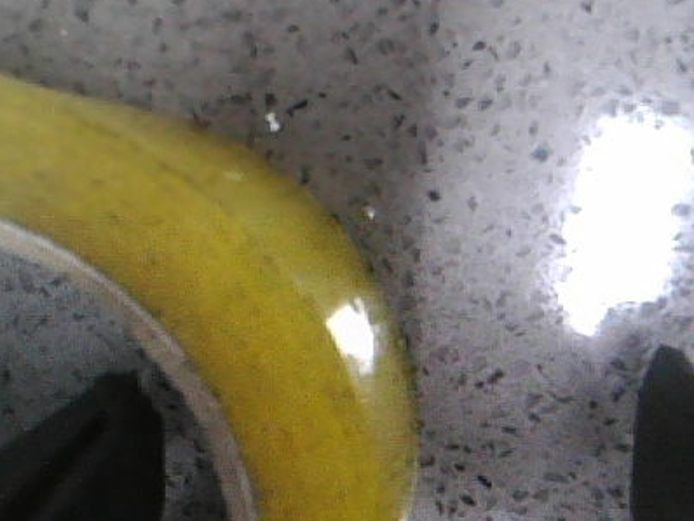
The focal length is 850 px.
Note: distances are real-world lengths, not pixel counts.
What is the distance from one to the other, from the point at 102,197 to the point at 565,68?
0.245 feet

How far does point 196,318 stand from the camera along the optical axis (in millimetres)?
91

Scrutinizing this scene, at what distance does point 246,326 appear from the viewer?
9.1cm

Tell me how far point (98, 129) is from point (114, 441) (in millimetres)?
35

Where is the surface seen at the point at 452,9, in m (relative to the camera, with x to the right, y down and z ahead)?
(0.016, -0.039, 0.133)

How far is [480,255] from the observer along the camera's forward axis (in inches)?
5.30

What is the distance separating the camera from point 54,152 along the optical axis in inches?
3.69

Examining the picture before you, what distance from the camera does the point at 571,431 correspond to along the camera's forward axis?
0.442 feet

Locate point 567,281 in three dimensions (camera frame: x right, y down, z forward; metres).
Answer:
(0.035, 0.003, 0.133)

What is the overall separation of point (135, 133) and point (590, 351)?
0.252 ft

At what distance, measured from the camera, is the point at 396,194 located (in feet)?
0.446

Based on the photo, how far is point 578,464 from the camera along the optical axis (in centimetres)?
13.5

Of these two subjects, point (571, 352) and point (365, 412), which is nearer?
point (365, 412)

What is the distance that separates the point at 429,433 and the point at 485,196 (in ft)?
0.129

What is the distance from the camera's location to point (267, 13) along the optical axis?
0.137 meters

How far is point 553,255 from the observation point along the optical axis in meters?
0.133

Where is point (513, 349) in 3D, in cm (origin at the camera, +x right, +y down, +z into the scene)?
(2.7, 1.4, 13.5)

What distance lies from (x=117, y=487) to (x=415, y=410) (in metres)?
0.052

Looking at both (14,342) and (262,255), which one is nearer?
(262,255)

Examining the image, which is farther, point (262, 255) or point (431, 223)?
point (431, 223)
